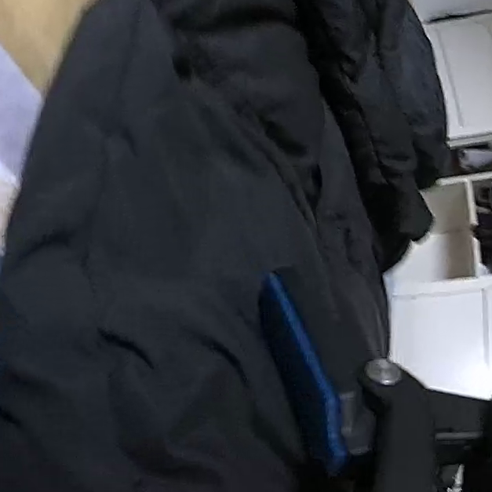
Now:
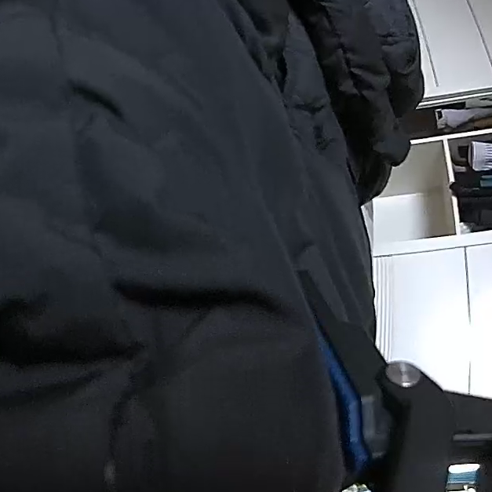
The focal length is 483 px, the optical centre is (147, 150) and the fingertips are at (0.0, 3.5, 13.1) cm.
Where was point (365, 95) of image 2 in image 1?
[392, 183]
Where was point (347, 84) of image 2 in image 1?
[376, 174]
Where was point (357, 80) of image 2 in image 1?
[385, 170]
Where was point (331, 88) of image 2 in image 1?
[361, 181]
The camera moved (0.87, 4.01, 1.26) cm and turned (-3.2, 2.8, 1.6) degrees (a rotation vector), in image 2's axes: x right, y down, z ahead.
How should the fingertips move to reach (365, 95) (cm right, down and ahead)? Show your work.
In image 1: (392, 183)
Lens distortion: too large to triangulate
Depth by eye ≈ 32.6 cm
Right of the camera ≈ 15.9 cm
Down from the camera ≈ -4.0 cm
Offset = (right, down, depth) − fingertips = (15.9, -4.0, 32.6) − (0.0, 3.5, 13.1) = (15.9, -7.5, 19.5) cm
If I closed now, would that point be between the fingertips? no
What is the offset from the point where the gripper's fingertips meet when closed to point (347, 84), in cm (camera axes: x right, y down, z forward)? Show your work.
In image 1: (376, 174)
Lens distortion: too large to triangulate
Depth by eye ≈ 31.7 cm
Right of the camera ≈ 14.0 cm
Down from the camera ≈ -4.7 cm
Offset = (right, down, depth) − fingertips = (14.0, -4.7, 31.7) − (0.0, 3.5, 13.1) = (14.0, -8.2, 18.6) cm
If I closed now, would that point be between the fingertips? no
